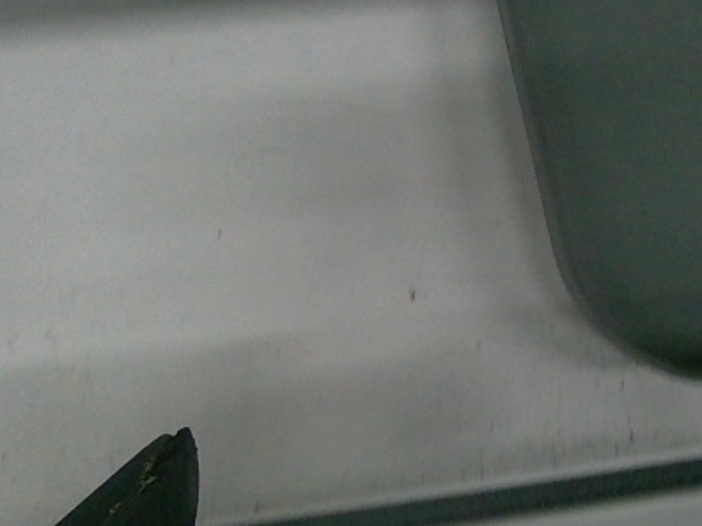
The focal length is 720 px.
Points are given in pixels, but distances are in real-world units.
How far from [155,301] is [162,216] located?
2.0cm

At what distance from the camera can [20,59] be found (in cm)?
18.4

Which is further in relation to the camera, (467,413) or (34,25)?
(34,25)

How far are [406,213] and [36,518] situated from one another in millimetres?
97

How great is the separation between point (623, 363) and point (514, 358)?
0.023 meters

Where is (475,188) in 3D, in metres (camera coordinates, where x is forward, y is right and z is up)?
(0.162, 0.029, 0.017)

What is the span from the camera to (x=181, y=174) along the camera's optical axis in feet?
0.550

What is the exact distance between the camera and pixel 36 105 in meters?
0.178

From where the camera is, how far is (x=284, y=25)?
181mm

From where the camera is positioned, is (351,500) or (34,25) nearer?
(351,500)

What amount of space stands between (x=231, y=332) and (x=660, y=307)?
0.091 m

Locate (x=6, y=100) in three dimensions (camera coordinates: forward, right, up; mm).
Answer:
(180, -82, 39)

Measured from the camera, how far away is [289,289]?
0.511ft

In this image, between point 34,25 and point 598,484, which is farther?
point 34,25

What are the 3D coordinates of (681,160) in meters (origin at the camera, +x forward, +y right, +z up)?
(0.159, 0.076, 0.024)

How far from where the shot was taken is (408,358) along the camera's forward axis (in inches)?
5.90

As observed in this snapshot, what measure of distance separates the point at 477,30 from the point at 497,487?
4.29 inches

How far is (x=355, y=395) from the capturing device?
0.486 ft

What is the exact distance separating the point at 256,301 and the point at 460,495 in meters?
0.059

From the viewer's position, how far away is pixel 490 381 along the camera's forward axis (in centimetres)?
14.8

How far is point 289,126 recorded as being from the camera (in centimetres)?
17.0
